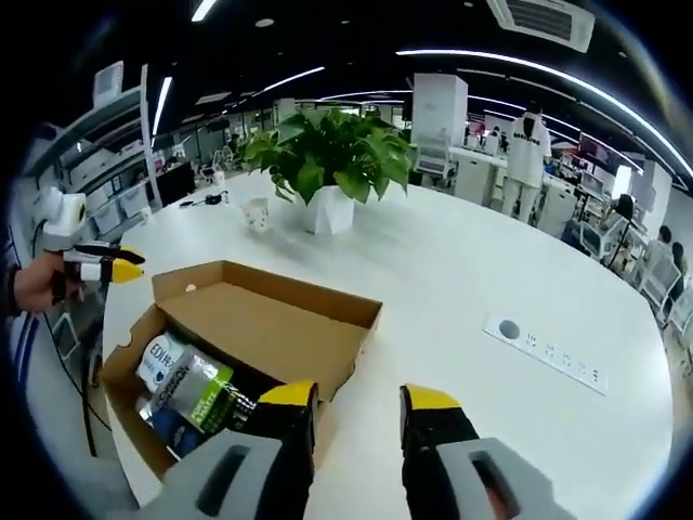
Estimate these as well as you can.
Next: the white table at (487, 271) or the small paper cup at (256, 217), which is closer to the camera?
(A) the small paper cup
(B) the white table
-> (B) the white table
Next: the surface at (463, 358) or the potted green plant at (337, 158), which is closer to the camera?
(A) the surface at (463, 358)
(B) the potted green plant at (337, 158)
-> (A) the surface at (463, 358)
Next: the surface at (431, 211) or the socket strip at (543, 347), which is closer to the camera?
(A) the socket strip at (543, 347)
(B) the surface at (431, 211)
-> (A) the socket strip at (543, 347)
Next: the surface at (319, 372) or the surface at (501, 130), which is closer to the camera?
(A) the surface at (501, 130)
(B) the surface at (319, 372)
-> (B) the surface at (319, 372)
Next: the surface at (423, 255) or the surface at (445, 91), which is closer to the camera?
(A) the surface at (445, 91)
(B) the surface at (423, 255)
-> (B) the surface at (423, 255)
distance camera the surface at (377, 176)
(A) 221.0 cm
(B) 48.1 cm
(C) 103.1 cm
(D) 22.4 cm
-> (B) 48.1 cm
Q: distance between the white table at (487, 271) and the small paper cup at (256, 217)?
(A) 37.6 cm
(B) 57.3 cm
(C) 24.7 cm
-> (B) 57.3 cm
